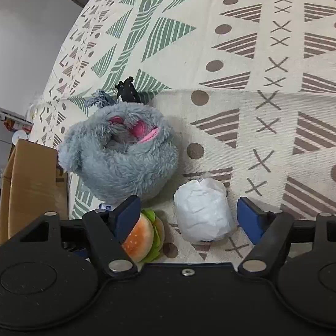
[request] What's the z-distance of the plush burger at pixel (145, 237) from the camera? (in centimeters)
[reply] Approximately 17.0 cm.
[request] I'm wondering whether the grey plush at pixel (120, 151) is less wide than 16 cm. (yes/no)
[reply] Yes.
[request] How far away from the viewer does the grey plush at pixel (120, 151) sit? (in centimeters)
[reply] Approximately 16.6 cm.
